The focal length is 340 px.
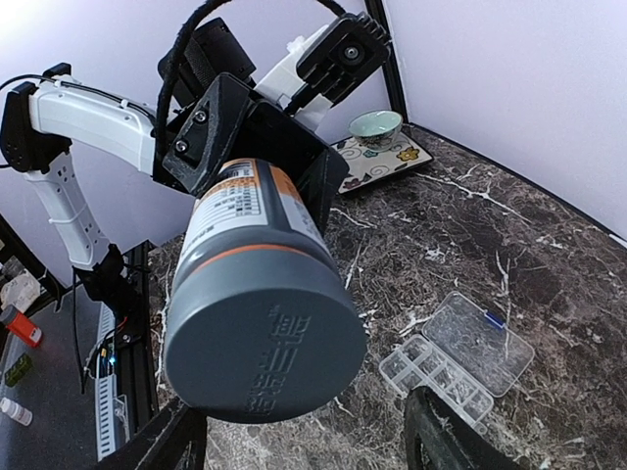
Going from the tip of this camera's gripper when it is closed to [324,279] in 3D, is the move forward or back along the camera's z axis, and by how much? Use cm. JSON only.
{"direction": "back", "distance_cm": 1.8}

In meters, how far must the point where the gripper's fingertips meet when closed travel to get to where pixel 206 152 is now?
0.110

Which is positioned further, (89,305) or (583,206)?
(89,305)

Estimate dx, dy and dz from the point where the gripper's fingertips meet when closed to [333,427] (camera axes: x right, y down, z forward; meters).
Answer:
(0.032, 0.161, 0.238)

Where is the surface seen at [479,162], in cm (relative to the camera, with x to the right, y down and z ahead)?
(34.5, -14.5, 58.9)

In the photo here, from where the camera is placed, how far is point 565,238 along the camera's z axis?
0.397 m

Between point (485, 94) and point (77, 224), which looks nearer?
point (77, 224)

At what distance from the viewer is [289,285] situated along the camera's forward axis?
0.068 m

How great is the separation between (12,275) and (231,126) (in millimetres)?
1005

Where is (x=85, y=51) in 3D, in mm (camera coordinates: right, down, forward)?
(-428, -361, 492)

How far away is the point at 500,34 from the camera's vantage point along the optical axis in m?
0.424

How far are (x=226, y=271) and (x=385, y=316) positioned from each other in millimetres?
382

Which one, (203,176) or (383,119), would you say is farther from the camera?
(383,119)

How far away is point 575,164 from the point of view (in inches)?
16.15

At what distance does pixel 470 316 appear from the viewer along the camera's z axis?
0.375m

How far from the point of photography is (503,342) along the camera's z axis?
335 millimetres

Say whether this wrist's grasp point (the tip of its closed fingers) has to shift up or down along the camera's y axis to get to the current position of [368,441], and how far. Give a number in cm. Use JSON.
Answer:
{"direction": "down", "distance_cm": 16.6}

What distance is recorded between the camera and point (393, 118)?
67.6 cm

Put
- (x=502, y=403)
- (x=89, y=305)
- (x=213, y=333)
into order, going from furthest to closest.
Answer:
(x=89, y=305)
(x=502, y=403)
(x=213, y=333)

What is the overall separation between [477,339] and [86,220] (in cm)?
56.6

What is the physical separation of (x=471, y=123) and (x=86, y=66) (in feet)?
2.598

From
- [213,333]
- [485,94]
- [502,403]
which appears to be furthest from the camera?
[485,94]

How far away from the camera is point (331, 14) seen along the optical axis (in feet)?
2.134

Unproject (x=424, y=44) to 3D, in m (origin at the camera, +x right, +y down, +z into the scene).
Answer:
(0.261, -0.414, 0.615)

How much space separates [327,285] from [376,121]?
691 millimetres

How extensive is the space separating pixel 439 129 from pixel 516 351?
571 mm

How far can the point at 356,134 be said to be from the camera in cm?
66.3
